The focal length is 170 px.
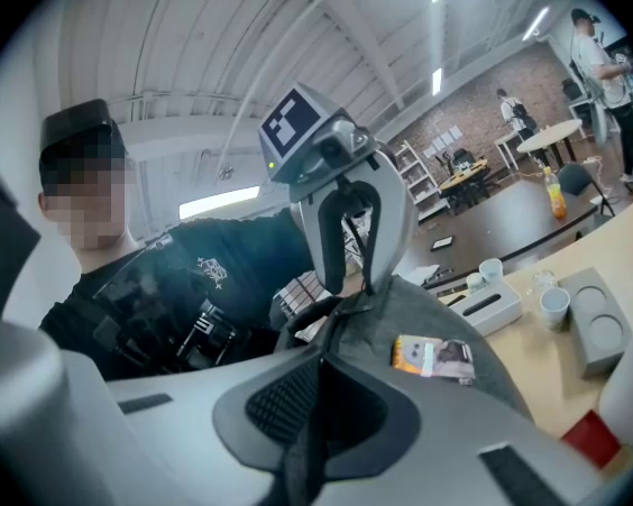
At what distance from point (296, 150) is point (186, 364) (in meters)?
0.26

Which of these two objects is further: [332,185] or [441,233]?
[441,233]

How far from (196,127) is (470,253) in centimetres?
221.5

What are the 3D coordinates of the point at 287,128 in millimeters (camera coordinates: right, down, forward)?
(-26, -113, 134)

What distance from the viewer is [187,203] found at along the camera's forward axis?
1479mm

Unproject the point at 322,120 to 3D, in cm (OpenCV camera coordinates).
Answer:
(0.4, -10.6, 11.6)

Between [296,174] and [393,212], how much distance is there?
10.8 cm

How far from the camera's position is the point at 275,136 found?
5.59 inches

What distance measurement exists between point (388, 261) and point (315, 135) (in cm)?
11.4

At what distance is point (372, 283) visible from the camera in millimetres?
119

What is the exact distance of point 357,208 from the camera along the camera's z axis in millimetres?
186

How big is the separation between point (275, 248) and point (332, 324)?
0.24 m

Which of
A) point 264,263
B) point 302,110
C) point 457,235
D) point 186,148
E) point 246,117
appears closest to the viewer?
point 302,110

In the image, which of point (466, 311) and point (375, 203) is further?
point (466, 311)

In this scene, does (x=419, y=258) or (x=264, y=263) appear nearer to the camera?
(x=264, y=263)

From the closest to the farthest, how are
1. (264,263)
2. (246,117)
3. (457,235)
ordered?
(264,263) < (457,235) < (246,117)

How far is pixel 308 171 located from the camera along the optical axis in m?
0.15

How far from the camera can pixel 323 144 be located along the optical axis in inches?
4.84

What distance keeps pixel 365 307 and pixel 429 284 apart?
0.70 m

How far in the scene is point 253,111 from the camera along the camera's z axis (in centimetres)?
166.3

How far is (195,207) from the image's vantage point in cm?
158.5

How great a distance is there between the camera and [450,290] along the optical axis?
1.796 ft

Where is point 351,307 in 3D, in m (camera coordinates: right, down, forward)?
(0.033, 0.051, 0.149)
